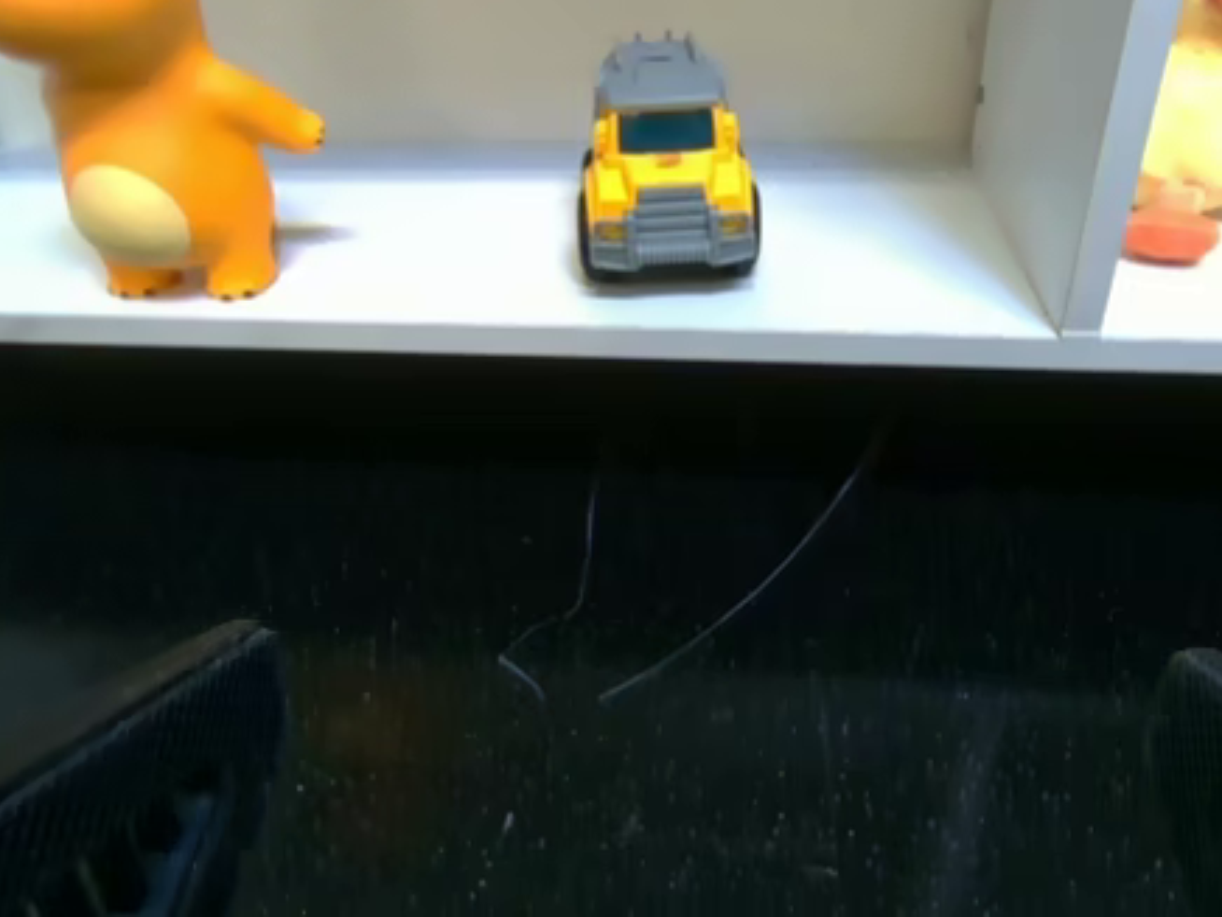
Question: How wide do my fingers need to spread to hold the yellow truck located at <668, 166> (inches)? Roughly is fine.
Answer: about 2 in

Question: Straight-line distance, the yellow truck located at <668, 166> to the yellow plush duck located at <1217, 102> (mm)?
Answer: about 201 mm

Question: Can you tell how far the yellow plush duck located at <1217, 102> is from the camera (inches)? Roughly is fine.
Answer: about 13 in

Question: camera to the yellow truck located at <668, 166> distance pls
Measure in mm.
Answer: about 300 mm

